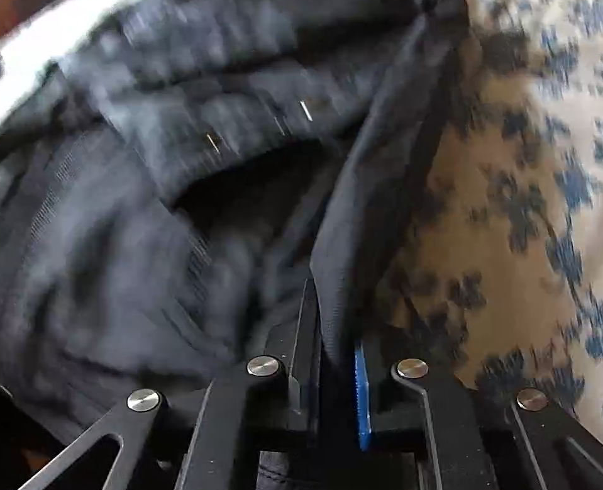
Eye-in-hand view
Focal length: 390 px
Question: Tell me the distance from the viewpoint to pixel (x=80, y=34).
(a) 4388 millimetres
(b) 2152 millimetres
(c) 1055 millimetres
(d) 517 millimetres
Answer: d

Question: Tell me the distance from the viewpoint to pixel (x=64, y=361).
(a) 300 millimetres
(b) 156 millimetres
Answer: b

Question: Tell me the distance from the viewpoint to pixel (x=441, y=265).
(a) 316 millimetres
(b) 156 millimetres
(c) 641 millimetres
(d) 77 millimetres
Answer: b

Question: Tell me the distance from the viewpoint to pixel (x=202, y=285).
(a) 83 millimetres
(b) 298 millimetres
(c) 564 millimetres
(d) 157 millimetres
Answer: d

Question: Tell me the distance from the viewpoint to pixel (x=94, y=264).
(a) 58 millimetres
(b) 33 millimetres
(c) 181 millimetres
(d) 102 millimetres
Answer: c

